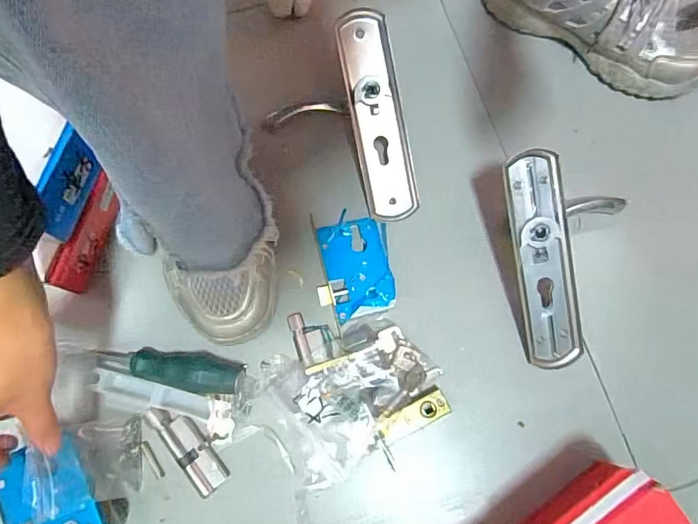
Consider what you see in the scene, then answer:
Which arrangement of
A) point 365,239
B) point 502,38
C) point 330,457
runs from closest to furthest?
point 330,457 → point 365,239 → point 502,38

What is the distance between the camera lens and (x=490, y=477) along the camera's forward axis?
41.1cm

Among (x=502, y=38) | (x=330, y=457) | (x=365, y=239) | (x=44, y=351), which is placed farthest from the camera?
(x=502, y=38)

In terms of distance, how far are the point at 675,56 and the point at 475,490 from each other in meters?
0.447

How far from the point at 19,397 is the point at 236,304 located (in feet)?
0.532

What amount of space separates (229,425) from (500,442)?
24.1cm

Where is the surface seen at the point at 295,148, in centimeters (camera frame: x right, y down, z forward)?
(-5.5, -11.8, 49.0)

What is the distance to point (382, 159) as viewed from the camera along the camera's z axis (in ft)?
1.534

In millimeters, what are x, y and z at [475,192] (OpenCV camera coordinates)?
(128, -70, 480)

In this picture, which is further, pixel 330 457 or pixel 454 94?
pixel 454 94

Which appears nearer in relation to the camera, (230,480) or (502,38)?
(230,480)

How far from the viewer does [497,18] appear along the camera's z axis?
20.79 inches

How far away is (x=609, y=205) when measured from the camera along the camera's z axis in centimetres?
46.1

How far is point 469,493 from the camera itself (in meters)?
0.409

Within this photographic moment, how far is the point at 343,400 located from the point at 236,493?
128 millimetres

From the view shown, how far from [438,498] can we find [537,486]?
85mm

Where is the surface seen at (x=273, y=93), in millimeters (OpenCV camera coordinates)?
(-84, -188, 528)

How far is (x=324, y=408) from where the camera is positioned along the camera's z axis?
1.321ft

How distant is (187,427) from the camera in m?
0.419

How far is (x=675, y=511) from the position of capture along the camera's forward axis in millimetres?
335

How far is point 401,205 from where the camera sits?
18.54 inches

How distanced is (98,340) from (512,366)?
38.3 cm

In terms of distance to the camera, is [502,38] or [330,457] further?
[502,38]
